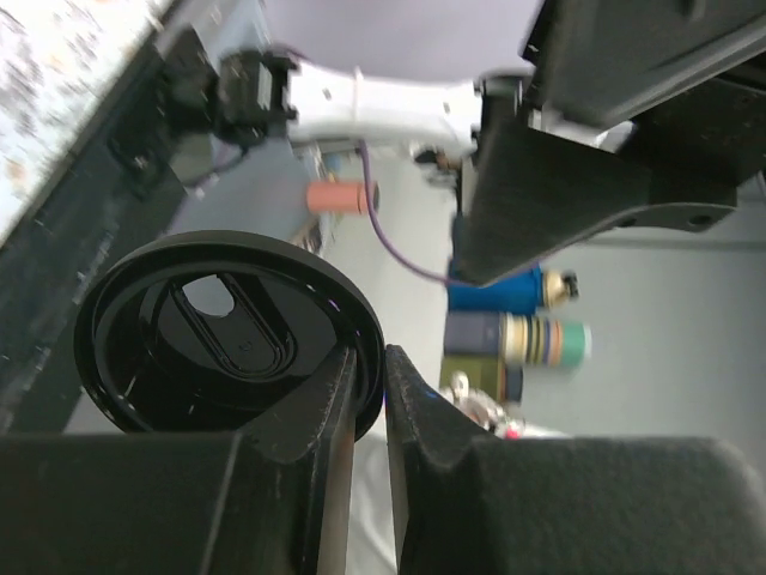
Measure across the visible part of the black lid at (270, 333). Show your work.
Real span ≈ 8.6 cm
Opposite edges: (76, 327), (382, 337)
Span in pixels = √((382 - 76)² + (337 - 327)²) = 306 px
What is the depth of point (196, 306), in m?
0.150
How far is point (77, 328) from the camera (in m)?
0.131
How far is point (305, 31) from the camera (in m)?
0.722
